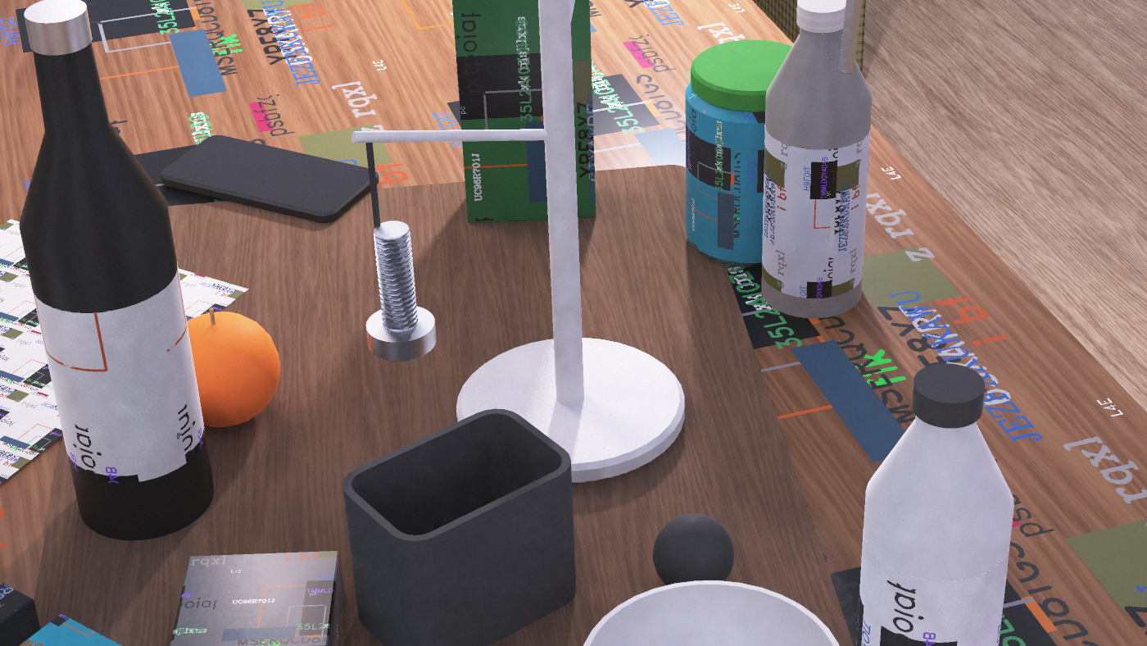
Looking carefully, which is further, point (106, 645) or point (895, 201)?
point (895, 201)

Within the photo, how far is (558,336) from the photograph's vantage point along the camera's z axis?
45.41 inches

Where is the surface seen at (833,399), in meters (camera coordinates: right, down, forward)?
(0.156, 0.046, 1.201)

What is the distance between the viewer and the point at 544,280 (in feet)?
4.34

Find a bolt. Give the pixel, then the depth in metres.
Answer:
(399, 310), 1.086 metres

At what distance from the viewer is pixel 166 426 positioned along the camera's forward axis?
1.08 meters

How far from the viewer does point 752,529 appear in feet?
3.60

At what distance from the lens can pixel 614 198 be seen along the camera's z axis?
4.632ft

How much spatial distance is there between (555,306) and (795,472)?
0.17m

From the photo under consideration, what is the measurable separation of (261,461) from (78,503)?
0.11 metres

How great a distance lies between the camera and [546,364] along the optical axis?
1.22 m

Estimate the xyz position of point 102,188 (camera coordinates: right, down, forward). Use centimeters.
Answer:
(-23.7, -6.8, 100.4)

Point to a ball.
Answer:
(693,550)

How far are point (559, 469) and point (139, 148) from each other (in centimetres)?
62.4

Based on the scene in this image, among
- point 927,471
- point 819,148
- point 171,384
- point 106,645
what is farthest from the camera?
point 819,148

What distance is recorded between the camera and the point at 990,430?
1170 millimetres

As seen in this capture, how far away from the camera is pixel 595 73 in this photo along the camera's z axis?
158.5 centimetres

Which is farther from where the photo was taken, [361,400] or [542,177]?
[542,177]

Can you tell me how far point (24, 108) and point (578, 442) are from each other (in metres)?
0.65
